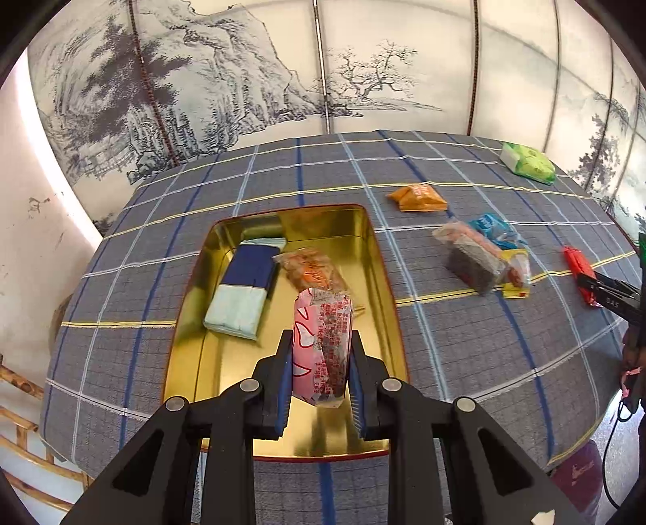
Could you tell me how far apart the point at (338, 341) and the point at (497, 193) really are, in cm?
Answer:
Close to 44.6 centimetres.
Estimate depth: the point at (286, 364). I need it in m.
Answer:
Maybe 0.089 metres.
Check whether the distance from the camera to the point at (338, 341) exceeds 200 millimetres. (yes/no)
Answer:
No.
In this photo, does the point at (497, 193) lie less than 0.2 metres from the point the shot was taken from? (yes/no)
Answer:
No.
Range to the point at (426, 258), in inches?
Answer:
The point at (426, 258) sits about 10.6 inches away.
